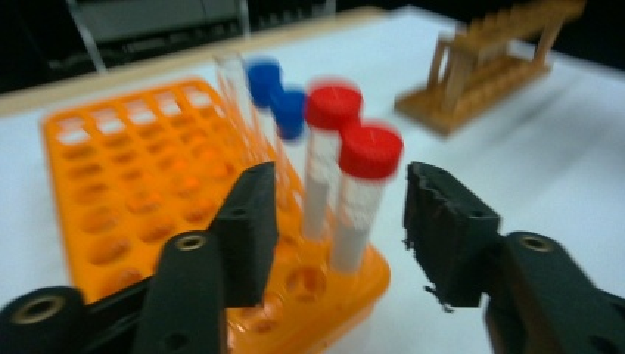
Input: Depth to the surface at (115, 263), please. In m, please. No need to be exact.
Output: 0.15 metres.
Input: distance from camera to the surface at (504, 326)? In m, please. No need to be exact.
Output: It's 0.06 metres away.
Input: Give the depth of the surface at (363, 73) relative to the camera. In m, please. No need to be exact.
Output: Maybe 0.41 metres.
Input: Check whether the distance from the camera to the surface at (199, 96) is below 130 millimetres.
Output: No
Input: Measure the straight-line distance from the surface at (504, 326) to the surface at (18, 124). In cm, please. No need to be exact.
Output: My estimate is 41 centimetres.
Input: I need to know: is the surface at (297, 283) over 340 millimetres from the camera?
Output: No
